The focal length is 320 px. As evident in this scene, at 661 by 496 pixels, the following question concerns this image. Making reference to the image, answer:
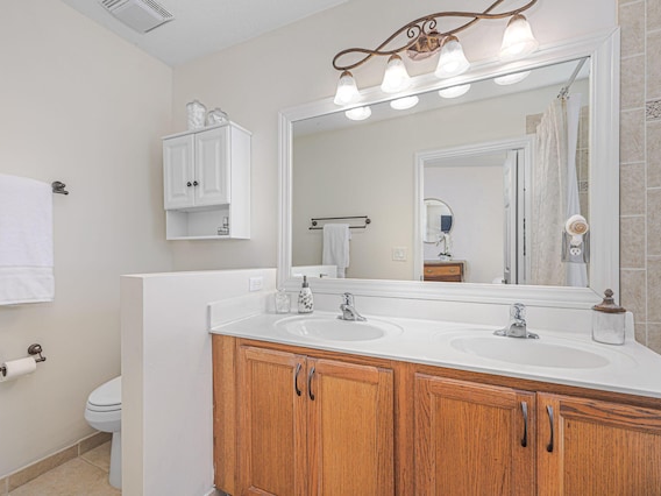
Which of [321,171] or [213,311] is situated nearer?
[213,311]

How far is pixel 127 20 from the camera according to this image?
187 cm

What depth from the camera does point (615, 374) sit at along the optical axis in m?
0.93

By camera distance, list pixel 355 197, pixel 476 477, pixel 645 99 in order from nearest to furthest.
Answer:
pixel 476 477 → pixel 645 99 → pixel 355 197

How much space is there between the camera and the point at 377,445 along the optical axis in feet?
3.72

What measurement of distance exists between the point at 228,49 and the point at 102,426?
93.5 inches

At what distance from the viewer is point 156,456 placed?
1.24 metres

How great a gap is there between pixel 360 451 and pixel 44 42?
8.40 feet

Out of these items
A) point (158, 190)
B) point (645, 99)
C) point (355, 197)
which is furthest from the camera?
point (158, 190)

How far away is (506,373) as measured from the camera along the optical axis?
0.96 m

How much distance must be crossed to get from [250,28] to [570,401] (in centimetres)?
241

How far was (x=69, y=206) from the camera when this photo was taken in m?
1.79

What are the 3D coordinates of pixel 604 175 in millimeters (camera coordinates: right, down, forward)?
(1075, -286, 1311)

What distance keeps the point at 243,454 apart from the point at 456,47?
2056 millimetres

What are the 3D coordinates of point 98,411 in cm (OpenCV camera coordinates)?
(-113, 80, 150)

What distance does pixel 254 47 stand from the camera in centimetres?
208

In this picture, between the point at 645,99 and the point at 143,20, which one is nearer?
the point at 645,99

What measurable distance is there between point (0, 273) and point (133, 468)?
1089mm

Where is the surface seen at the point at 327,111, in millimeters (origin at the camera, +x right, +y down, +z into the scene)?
(-21, -789, 1841)

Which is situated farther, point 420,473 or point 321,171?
point 321,171

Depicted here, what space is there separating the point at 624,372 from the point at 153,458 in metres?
1.63

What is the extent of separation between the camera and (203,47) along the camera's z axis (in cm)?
217

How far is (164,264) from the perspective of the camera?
239cm
